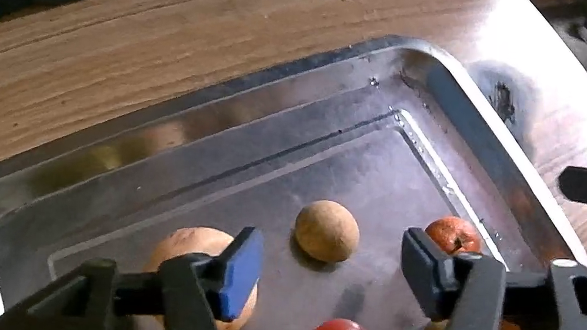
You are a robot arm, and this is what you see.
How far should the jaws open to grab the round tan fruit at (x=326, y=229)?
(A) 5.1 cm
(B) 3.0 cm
(B)

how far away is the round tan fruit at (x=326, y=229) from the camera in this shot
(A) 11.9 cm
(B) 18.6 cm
(B)

